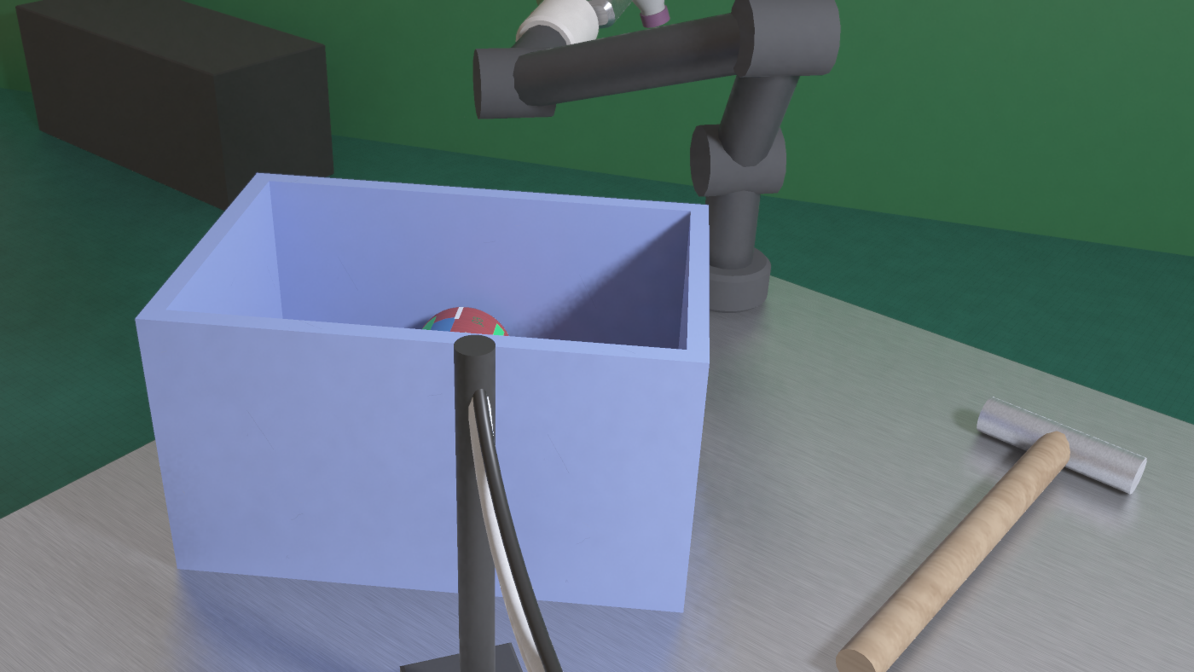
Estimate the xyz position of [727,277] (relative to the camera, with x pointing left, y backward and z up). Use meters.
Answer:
(-0.108, -1.004, 0.048)

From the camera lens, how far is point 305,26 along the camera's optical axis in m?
3.621

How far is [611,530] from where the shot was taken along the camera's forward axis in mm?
681

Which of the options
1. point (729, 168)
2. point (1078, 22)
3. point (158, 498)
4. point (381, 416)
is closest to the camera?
point (381, 416)

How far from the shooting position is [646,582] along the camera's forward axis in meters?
0.697

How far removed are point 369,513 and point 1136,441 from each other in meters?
0.555

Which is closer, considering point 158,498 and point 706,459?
point 158,498

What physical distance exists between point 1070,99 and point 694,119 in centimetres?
99.7

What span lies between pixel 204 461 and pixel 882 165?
2930mm

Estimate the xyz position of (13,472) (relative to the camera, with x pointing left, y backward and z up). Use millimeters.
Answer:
(1077, -2243, -251)

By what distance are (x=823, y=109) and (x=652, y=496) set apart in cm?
283.0

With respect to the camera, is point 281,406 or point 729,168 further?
point 729,168

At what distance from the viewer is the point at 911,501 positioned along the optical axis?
80.8 centimetres

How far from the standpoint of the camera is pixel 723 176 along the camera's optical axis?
0.962m

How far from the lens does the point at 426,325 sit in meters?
0.814

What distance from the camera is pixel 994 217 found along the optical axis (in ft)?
11.038

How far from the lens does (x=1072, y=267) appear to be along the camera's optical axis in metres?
3.185

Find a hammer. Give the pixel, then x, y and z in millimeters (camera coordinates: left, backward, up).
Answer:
[986,525], at (-240, -750, -117)
